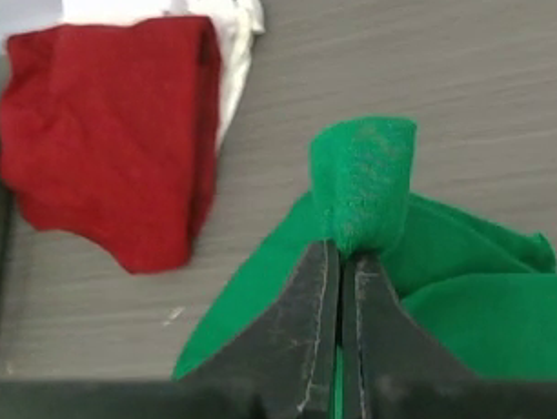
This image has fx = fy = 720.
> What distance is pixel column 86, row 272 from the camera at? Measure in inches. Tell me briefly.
The z-distance from the camera to pixel column 86, row 272 is 28 in.
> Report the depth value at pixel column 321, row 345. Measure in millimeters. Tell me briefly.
The estimated depth of pixel column 321, row 345 from the camera is 90 mm.
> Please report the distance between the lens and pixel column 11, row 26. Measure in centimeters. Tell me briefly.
The depth of pixel column 11, row 26 is 89 cm.
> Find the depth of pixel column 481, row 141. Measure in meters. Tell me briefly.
Along the camera's viewing axis, pixel column 481, row 141 is 0.57 m out.
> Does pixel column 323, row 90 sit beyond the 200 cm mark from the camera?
No.
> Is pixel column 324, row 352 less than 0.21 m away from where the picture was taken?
Yes.
